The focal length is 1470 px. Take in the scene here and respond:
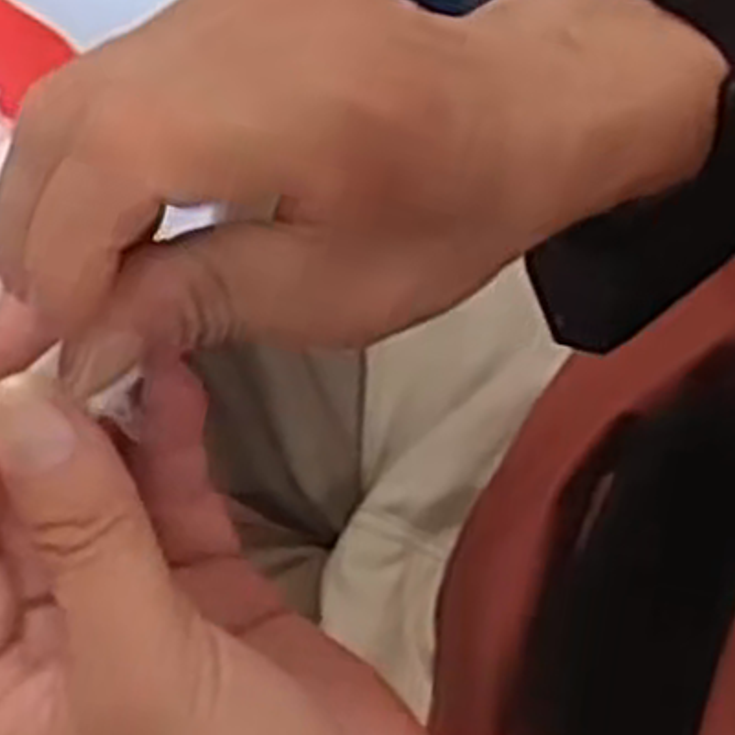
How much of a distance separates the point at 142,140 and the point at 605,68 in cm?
12.3

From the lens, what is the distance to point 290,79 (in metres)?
0.25

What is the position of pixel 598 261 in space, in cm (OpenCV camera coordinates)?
(5.9, -2.7, 37.6)

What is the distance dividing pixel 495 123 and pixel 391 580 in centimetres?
29.7

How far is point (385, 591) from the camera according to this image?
553 mm

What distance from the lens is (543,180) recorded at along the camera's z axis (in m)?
0.30

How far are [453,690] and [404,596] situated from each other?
8.8 cm

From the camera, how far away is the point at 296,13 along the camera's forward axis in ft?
0.86

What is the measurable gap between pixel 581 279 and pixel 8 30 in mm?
189

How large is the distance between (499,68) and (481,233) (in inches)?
1.37

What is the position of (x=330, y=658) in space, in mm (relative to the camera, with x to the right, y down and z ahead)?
(-8, 62, 325)

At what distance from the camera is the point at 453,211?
28.4 cm

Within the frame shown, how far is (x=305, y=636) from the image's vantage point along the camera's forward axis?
328 mm

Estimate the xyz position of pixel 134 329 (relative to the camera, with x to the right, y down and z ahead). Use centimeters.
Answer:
(-4.3, -0.7, 27.6)

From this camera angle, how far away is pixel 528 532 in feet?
1.57

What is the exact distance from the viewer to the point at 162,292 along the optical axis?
0.28 metres

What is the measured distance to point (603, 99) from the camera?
0.31 m
